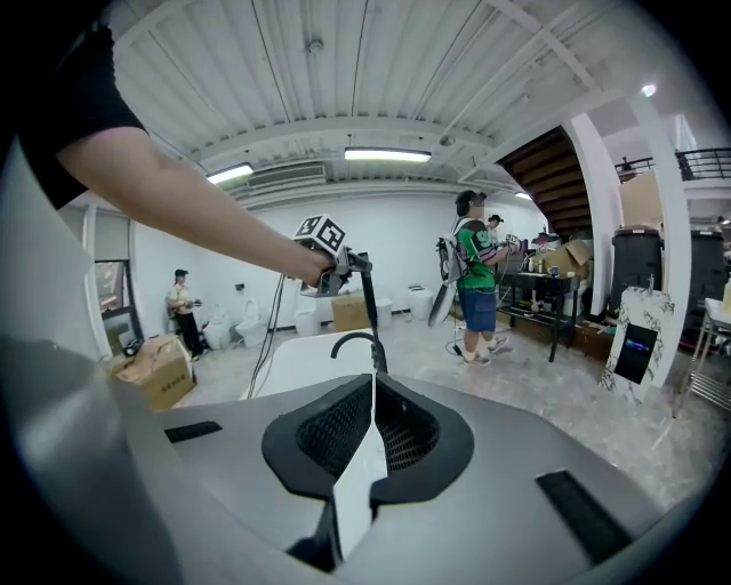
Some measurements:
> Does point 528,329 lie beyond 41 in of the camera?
Yes
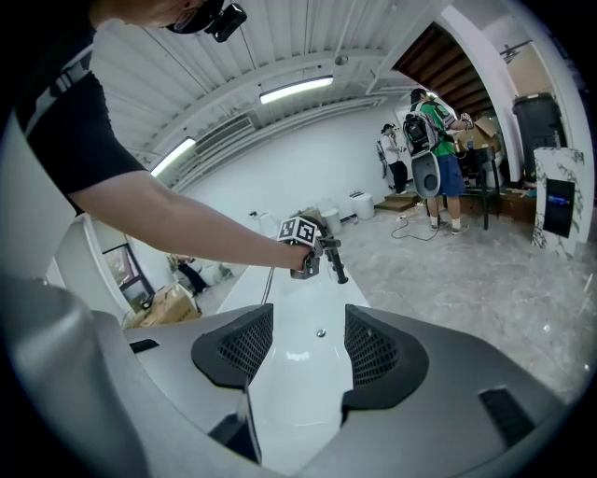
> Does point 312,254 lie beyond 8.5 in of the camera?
Yes
